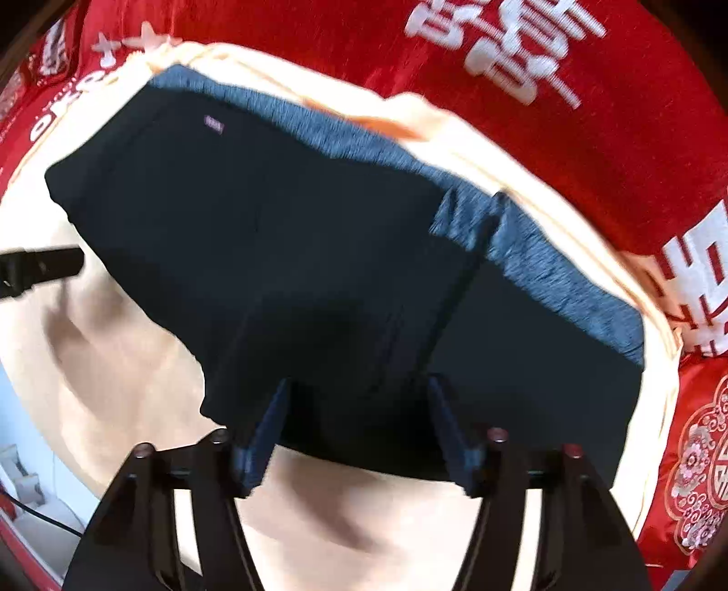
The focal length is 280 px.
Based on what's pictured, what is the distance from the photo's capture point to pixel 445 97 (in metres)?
0.193

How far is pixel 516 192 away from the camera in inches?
8.54

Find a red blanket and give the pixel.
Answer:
(318, 41)

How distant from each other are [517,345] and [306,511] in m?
0.162

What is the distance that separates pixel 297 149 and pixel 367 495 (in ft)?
0.743

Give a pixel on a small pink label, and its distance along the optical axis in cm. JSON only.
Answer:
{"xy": [214, 123], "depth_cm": 16.2}

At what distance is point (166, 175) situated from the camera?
0.153 meters

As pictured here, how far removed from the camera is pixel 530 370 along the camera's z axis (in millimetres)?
144

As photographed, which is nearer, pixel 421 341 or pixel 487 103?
pixel 421 341

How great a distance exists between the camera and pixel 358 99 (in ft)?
0.684

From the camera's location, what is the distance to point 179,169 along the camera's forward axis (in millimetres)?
155

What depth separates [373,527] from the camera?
0.136 metres

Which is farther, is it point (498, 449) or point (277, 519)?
point (277, 519)

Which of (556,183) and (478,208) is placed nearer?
(478,208)

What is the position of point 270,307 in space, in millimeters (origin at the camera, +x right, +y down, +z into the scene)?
(-44, -1, 137)

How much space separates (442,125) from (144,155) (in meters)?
0.261

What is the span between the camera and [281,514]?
137mm

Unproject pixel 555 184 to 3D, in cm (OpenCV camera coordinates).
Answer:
(19.7, -12.4, 21.2)

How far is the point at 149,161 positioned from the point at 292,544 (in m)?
0.298
